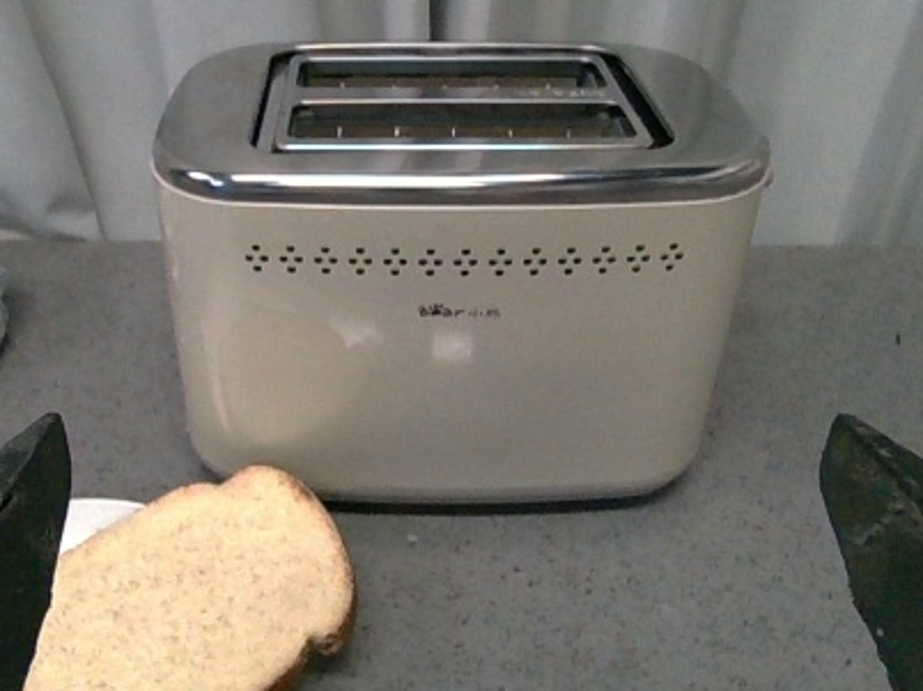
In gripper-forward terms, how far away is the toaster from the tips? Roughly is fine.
222 mm
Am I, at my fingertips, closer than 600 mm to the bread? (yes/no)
yes
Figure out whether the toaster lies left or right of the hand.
right
